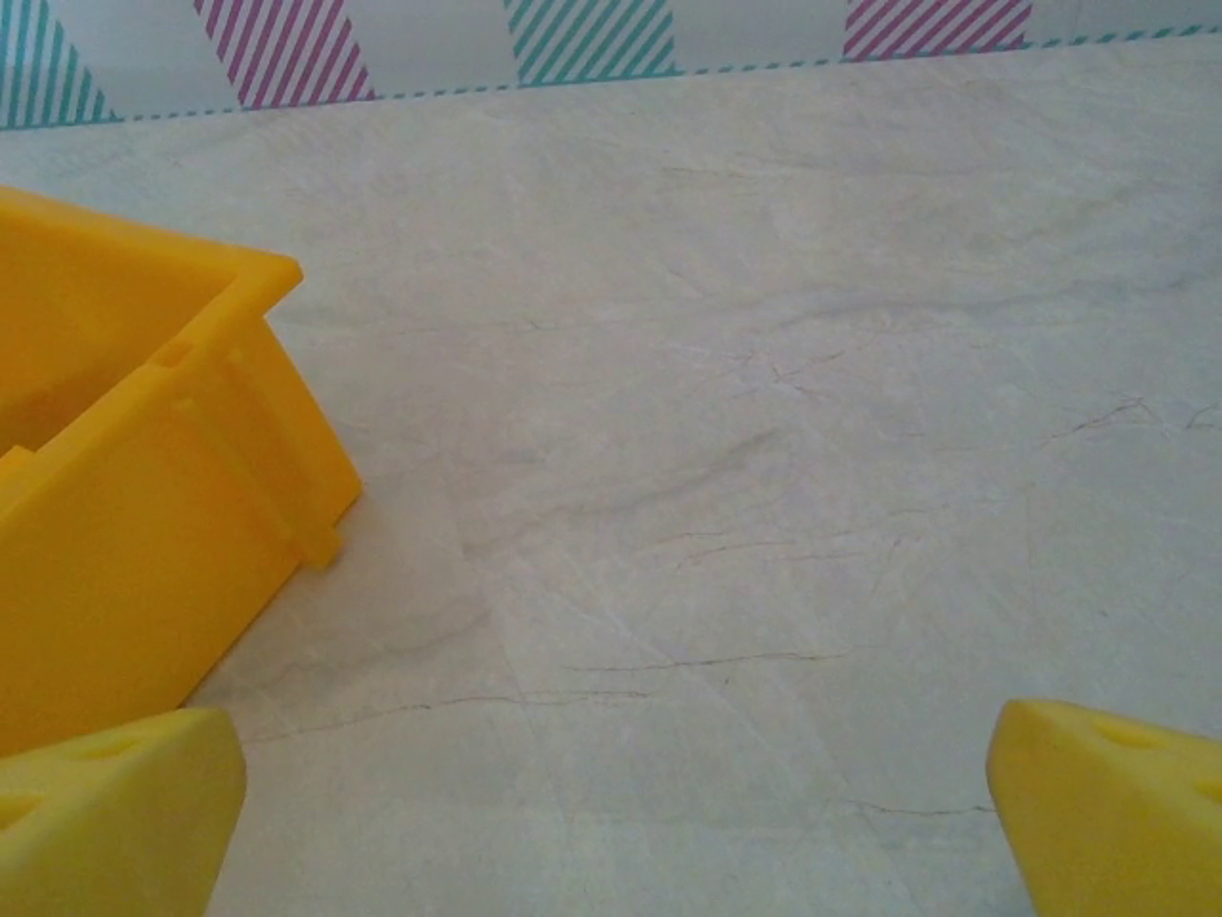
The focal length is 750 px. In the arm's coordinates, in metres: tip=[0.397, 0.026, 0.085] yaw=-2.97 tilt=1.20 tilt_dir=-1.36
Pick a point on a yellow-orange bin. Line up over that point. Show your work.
Yellow-orange bin: pixel (132, 514)
Spot straight below the gripper: (653, 888)
Error right in the picture ≈ -0.098 m
Error up in the picture ≈ 0.057 m
Picture right, in the arm's axes = (cos(yaw), sin(yaw)) = (cos(-2.97), sin(-2.97)) = (-0.985, -0.171)
Picture up, in the arm's axes = (-sin(yaw), cos(yaw)) = (0.171, -0.985)
Move = error right · picture right + error up · picture up = -0.098 · (-0.985, -0.171) + 0.057 · (0.171, -0.985) = (0.106, -0.039) m
Target = tip + move = (0.397, 0.026) + (0.106, -0.039) = (0.503, -0.013) m
Distance to move = √(0.106² + (-0.039)²) = 0.113 m
Lined up to begin with (within 0.02 m)? 0.113 ≥ 0.02, so no
